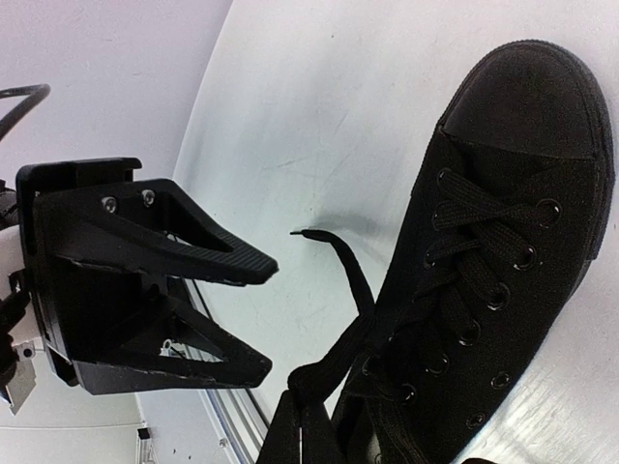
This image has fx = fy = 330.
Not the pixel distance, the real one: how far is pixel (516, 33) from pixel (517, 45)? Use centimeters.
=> Around 5.4cm, point to point.
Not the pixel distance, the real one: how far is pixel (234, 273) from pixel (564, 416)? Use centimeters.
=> Around 15.4cm, point to point.
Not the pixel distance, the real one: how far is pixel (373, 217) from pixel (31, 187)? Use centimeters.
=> Around 18.3cm, point to point.
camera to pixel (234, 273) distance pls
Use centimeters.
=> That's 9.8cm.
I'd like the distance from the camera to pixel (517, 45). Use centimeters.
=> Close to 9.8cm.
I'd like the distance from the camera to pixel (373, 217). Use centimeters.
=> 20.5cm or so.
